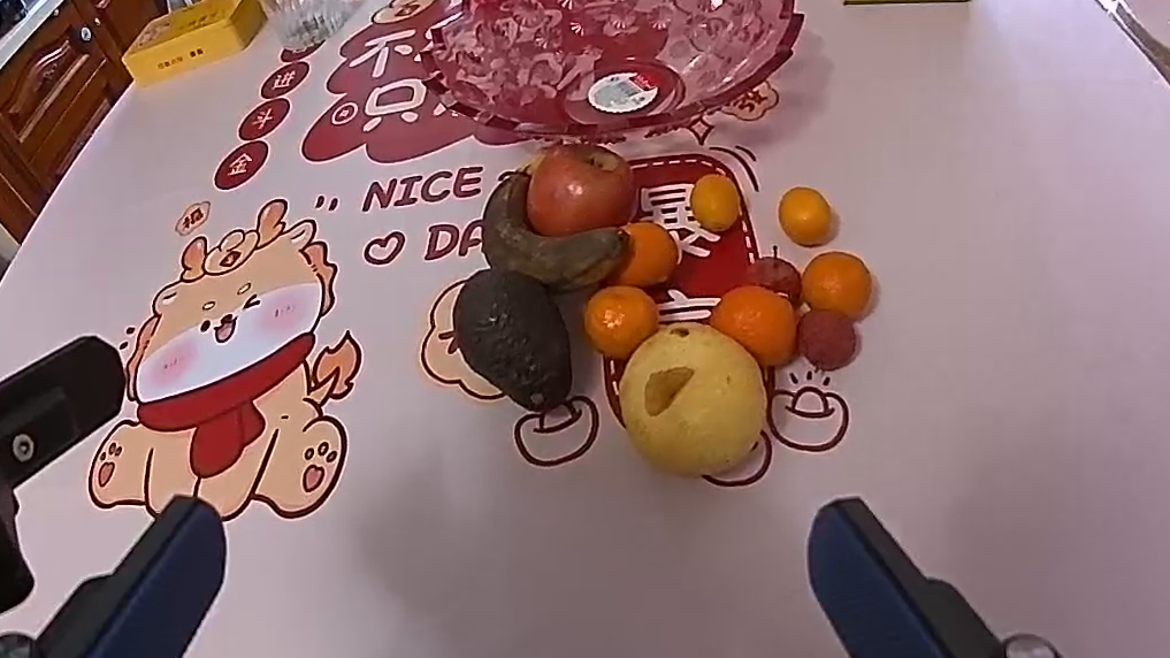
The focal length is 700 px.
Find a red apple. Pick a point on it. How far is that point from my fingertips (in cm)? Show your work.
Where the fingertips would meet: at (522, 492), depth ~ 12.9 cm
Red apple: at (581, 189), depth ~ 40.0 cm
Forward = object depth - fingertip depth = 40.0 - 12.9 = 27.1 cm
Right of the fingertips ~ 3.6 cm
Down from the fingertips ~ -9.9 cm
Distance = sqrt(forward**2 + right**2 + down**2) = sqrt(27.1**2 + 3.6**2 + (-9.9)**2) = 29.1 cm
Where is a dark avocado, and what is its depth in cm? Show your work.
Location: (511, 329)
Edges: (479, 272), (548, 409)
Size in the image = sqrt((548 - 479)**2 + (409 - 272)**2) = 153 px
True size ~ 8.4 cm
Depth = focal length * true size / size in the image = 700 * 8.4 / 153 = 38.4 cm
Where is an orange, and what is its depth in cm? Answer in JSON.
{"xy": [759, 319], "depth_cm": 33.3}
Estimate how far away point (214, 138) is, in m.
0.653
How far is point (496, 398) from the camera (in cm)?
38.7
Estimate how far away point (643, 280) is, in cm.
38.0
